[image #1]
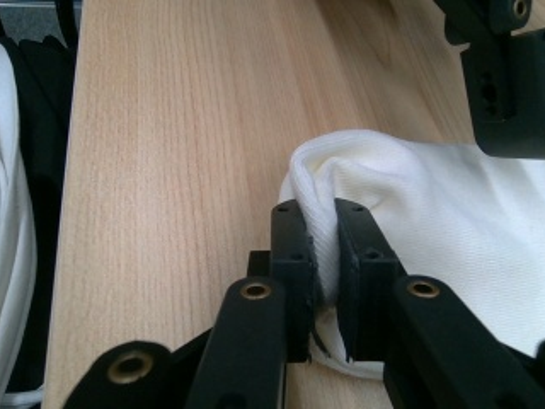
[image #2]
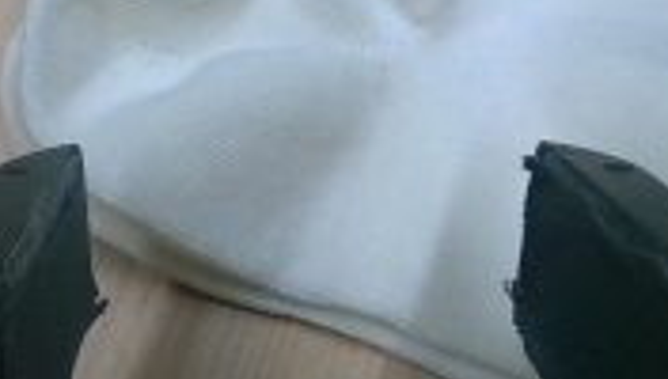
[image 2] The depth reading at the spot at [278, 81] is 0.107 m.
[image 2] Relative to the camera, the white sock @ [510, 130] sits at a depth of 0.115 m.
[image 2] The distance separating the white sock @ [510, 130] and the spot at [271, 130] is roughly 0.033 m.
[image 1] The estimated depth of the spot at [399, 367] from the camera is 0.065 m.
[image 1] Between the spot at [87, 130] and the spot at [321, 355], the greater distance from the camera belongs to the spot at [87, 130].
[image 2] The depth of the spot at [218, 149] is 0.103 m.
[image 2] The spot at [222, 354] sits 0.115 m from the camera.
